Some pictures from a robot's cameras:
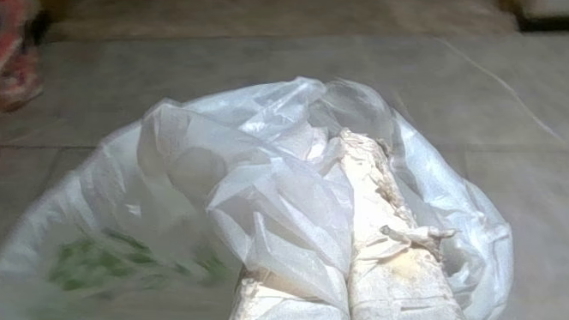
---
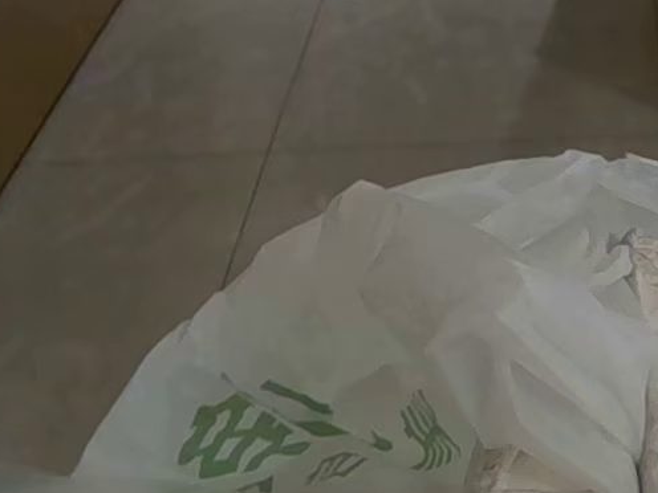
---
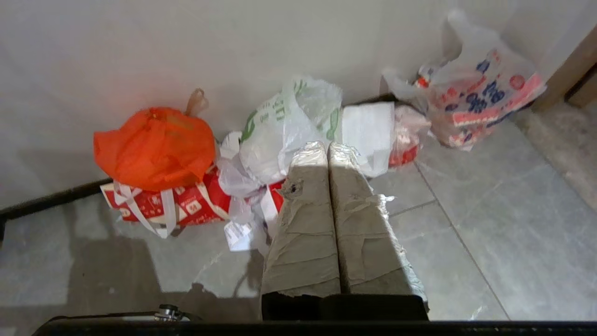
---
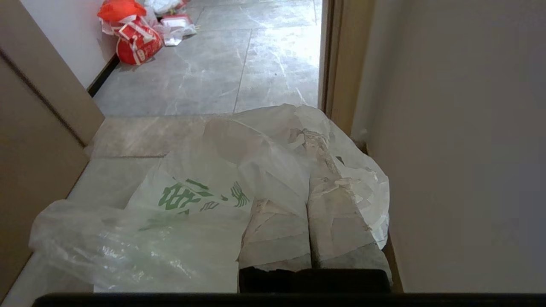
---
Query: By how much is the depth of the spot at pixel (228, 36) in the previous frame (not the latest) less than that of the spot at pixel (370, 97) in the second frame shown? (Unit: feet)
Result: 2.6 ft
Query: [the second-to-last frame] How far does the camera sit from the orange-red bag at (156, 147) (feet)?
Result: 2.1 ft
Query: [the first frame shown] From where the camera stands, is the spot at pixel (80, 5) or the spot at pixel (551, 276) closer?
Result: the spot at pixel (551, 276)
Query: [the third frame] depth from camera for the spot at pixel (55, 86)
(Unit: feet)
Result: 2.0 ft
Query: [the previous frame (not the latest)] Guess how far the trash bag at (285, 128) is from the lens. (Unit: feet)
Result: 2.2 ft
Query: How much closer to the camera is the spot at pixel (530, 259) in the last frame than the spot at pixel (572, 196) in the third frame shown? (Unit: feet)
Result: 1.7 ft
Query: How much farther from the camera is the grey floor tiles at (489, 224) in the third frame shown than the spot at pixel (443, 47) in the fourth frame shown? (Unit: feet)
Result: 1.1 ft
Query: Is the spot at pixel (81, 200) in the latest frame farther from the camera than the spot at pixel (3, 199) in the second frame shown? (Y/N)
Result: N
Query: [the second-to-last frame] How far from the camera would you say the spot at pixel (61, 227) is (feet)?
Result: 2.9 ft
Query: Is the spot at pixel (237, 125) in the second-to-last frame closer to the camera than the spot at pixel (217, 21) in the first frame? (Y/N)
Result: Y
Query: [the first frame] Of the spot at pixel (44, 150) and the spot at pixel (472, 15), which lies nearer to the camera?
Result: the spot at pixel (44, 150)
